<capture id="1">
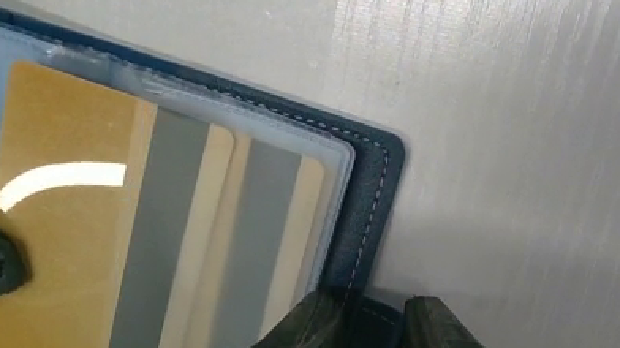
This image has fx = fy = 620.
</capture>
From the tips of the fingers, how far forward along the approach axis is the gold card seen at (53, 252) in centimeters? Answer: ~1.5 centimetres
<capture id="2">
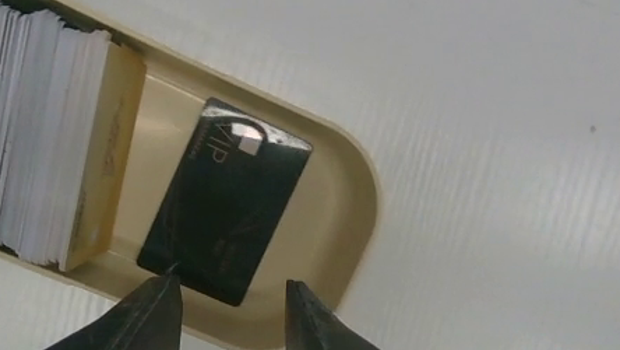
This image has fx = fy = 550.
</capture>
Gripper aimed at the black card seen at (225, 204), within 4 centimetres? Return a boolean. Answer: False
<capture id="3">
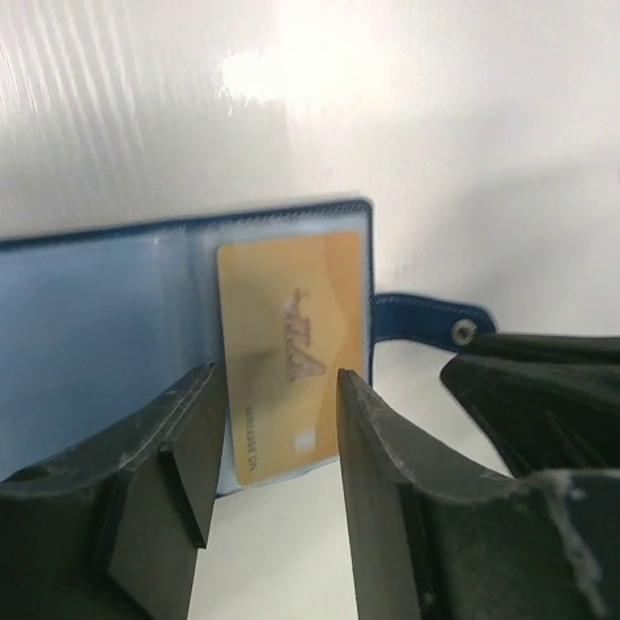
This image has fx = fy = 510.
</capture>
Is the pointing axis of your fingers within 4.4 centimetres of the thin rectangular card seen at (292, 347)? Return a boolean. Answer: True
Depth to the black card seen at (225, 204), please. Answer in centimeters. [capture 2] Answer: ~25.8 centimetres
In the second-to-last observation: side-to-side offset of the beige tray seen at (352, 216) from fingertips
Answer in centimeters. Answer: Right 5.3 centimetres
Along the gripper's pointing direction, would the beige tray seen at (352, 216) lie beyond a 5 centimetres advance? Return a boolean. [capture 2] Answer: True
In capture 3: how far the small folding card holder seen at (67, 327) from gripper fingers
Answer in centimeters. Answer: ~6.1 centimetres
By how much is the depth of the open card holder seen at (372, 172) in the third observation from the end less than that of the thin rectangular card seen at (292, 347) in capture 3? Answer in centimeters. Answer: 3.5 centimetres
